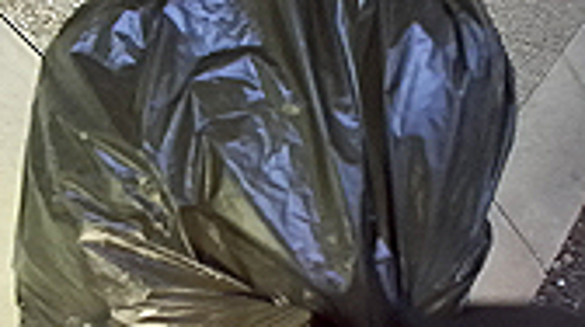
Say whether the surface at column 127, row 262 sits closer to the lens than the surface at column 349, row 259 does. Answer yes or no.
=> no
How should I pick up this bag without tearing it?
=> Grip it by the gathered plastic and lift slowly, supporting it from below if it feels heavy.
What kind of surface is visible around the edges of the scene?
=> Pale slabs and speckled, gritty ground
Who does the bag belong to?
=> I can't tell from the photo who owns it.
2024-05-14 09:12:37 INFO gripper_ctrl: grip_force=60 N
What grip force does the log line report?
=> 60 N
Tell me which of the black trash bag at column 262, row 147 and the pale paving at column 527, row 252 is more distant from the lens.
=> the pale paving
